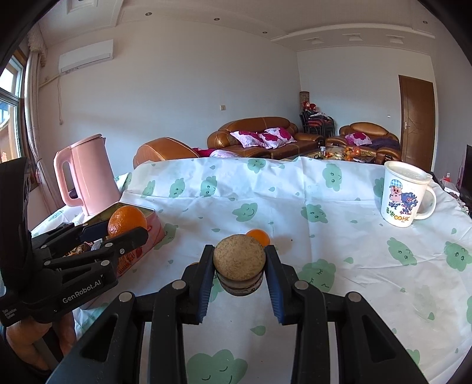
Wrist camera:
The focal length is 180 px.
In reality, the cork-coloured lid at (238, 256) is 3.2 cm wide.
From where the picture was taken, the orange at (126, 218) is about 15.4 cm away.
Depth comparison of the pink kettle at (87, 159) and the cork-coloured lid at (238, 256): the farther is the pink kettle.
